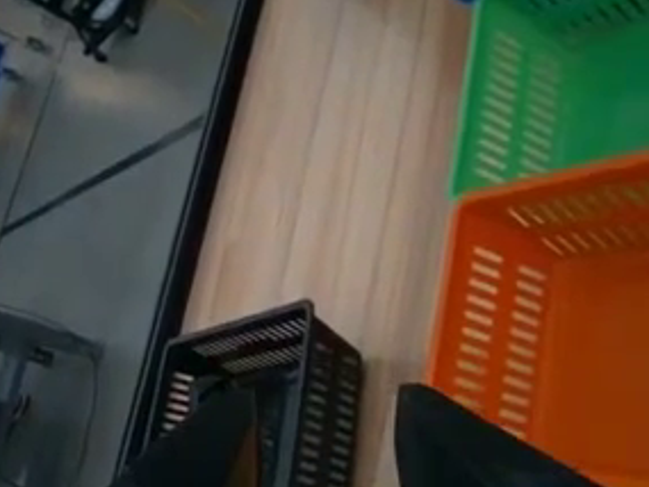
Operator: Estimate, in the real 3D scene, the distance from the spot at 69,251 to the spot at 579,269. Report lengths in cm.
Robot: approx. 360.8 cm
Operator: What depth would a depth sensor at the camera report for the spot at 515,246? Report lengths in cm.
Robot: approx. 33.2 cm
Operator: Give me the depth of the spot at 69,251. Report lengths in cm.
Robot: approx. 365.7 cm
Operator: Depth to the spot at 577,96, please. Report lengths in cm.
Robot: approx. 37.6 cm
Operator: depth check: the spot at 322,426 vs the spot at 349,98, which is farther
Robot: the spot at 349,98
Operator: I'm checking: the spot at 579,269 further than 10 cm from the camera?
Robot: yes
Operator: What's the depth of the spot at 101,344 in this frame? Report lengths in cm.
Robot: approx. 294.6 cm
